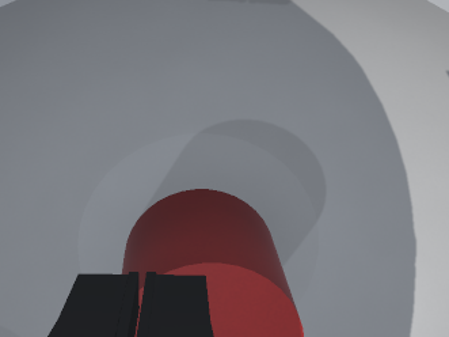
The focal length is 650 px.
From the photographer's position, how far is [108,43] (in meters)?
0.153

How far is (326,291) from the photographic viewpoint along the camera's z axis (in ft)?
0.680

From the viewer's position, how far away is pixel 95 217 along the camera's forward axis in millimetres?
194

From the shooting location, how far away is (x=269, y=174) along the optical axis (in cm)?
19.4

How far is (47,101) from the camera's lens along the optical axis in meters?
0.164

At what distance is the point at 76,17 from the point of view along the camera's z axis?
0.135m
